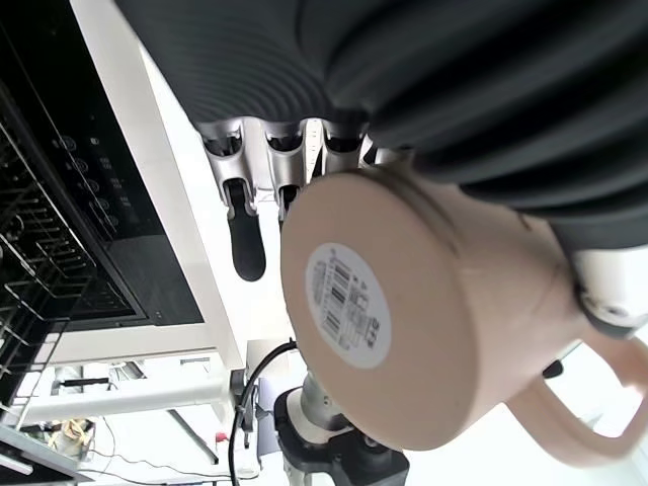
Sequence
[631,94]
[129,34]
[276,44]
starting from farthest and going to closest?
[129,34] > [276,44] > [631,94]

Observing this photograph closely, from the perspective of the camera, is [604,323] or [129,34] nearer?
[604,323]

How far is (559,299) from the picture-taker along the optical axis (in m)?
0.091

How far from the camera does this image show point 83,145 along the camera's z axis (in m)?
0.367

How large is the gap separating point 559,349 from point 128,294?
581mm

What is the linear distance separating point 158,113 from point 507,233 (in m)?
0.320

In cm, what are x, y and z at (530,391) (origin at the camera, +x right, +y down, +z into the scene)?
(6.8, 4.4, 10.6)

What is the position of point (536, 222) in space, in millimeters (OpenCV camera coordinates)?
(60, -11, 91)

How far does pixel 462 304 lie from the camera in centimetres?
7.5

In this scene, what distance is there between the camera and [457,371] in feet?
0.263

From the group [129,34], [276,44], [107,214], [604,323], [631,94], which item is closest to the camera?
[631,94]

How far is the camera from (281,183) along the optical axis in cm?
15.0

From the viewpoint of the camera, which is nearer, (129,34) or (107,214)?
(129,34)

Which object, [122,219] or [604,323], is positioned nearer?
[604,323]

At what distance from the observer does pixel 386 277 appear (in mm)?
89

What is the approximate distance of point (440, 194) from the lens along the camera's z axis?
8.3 cm

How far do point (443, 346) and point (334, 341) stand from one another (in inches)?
1.66

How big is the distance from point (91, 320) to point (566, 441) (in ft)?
2.191

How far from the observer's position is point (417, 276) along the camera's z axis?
0.267 feet

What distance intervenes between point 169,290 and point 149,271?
0.158 ft

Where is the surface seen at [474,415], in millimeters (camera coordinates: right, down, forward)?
(38, 40, 82)

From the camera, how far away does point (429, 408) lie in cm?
8.8

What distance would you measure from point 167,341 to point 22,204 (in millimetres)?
335
